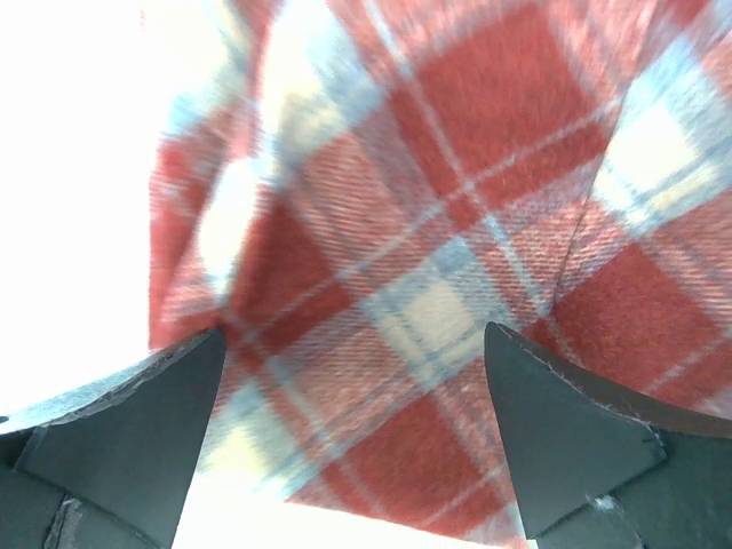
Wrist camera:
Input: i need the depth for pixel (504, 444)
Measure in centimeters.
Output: 12.7
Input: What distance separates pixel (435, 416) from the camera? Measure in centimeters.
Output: 17.3
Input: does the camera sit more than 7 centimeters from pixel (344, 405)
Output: Yes
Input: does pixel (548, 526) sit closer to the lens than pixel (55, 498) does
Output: No
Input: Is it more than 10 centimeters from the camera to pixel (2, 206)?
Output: Yes
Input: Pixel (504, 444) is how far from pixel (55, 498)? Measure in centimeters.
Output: 10.5
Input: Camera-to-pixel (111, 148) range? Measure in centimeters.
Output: 17.5
